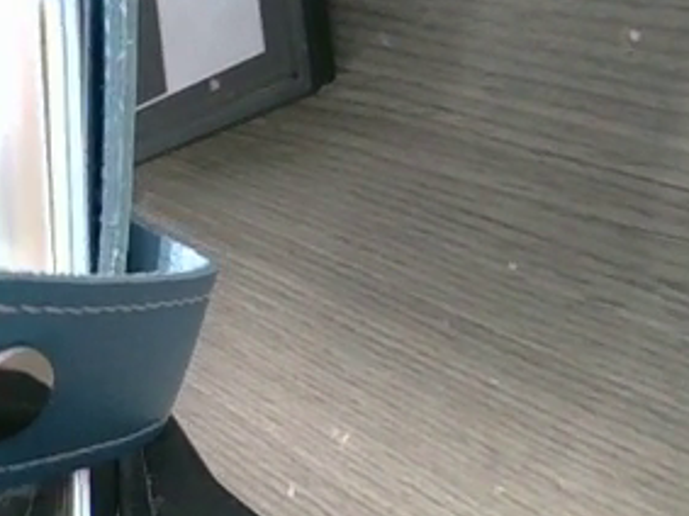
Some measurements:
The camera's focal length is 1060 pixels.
Relative to the camera, the surface at <18, 444> sits at a depth of 0.094 m.
Relative to the camera, the surface at <3, 341> sits at a depth of 0.089 m.
Relative to the camera, the surface at <536, 3> sits at a depth of 0.243 m.
Relative to the camera, the surface at <551, 468> sits at a depth of 0.236 m.
